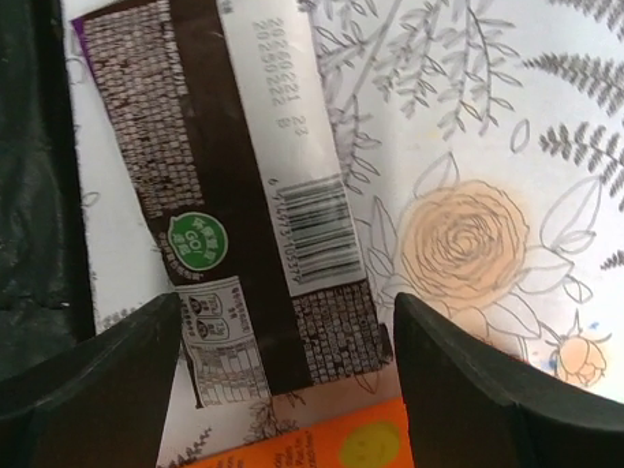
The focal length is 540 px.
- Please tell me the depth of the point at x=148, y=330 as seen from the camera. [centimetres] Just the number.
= 11.5
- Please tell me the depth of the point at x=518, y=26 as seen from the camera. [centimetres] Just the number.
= 15.0
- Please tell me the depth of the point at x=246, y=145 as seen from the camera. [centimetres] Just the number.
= 13.6
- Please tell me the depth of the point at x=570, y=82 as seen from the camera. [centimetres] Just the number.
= 15.5
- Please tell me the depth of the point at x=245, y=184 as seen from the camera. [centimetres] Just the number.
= 13.8
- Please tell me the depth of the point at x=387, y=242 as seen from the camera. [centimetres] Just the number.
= 16.3
